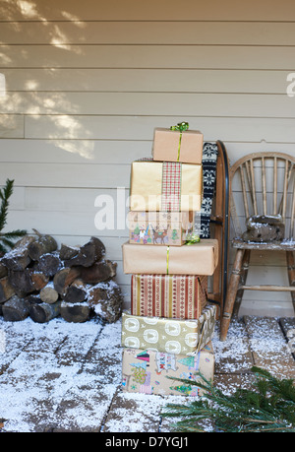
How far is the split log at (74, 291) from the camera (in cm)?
293.8
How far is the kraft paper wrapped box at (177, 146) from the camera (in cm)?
201.2
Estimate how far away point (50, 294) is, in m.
2.965
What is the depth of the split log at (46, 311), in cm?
294.5
